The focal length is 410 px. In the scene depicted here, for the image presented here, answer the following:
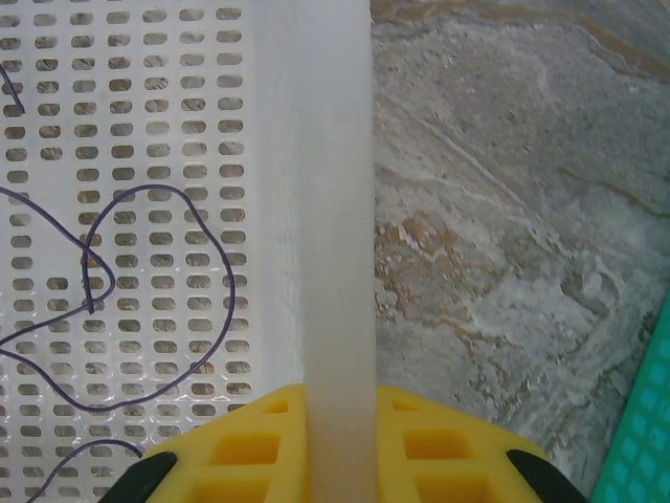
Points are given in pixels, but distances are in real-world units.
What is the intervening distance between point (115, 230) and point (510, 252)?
172mm

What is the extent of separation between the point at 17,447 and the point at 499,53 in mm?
275

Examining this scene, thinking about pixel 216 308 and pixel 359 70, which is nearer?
pixel 359 70

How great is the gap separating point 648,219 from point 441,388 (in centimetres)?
11.7

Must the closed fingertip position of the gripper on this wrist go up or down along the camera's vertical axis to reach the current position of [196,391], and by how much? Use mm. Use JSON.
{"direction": "down", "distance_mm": 25}

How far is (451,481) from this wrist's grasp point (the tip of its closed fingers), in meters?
0.038

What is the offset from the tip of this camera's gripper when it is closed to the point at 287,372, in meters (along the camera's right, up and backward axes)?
(-0.022, -0.016, -0.081)

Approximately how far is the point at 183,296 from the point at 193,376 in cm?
3.5

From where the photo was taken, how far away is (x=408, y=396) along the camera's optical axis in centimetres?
8.3

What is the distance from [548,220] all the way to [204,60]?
16.3 centimetres

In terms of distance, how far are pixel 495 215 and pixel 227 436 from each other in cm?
14.8

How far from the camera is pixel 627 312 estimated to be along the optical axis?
17.8cm

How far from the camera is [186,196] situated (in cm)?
17.3

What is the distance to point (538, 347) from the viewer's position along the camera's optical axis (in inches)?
7.12

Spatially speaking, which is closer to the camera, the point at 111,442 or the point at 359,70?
the point at 359,70

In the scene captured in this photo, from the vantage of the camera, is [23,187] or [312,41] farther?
[23,187]

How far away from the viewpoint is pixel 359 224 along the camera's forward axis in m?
0.072

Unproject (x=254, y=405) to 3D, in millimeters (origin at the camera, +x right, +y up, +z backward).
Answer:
(-16, -31, -82)

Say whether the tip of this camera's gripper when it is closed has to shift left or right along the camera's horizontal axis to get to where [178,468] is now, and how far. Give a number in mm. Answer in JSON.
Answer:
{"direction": "left", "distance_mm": 24}

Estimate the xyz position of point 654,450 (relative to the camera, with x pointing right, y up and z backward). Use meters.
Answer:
(0.115, -0.071, -0.146)

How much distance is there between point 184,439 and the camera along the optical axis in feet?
0.225

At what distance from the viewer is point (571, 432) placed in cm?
18.2

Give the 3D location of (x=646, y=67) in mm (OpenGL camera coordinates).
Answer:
(134, 79, -174)

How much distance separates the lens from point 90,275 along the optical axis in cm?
17.6

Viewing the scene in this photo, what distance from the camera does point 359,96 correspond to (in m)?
0.070
